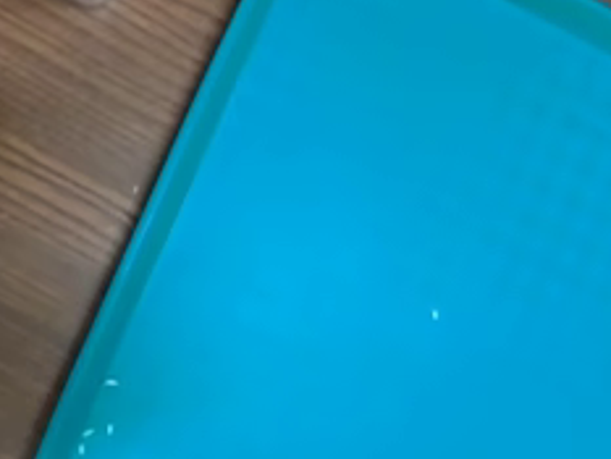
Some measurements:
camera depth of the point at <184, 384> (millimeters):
402
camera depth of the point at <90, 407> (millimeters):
388
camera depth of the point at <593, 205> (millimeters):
465
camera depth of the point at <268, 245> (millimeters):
417
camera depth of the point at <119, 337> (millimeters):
394
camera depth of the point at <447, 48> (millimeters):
447
